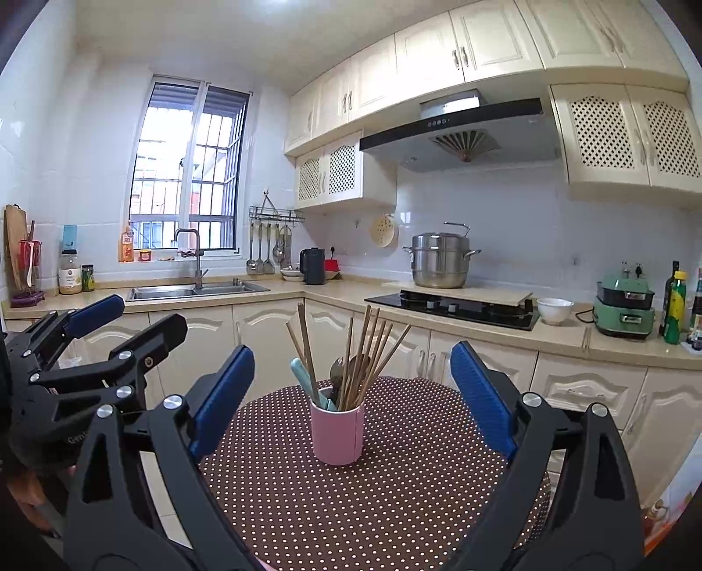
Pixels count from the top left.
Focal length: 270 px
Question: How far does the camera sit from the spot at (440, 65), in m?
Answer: Depth: 0.935 meters.

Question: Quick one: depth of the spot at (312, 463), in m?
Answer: I'd say 0.337 meters.

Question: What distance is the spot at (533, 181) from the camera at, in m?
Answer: The depth is 1.067 meters.

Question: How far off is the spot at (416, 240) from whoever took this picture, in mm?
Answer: Somewhere near 1205 millimeters.

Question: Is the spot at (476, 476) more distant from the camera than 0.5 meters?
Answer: no

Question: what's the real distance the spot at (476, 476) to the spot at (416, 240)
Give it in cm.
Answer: Just about 102.5 centimeters.

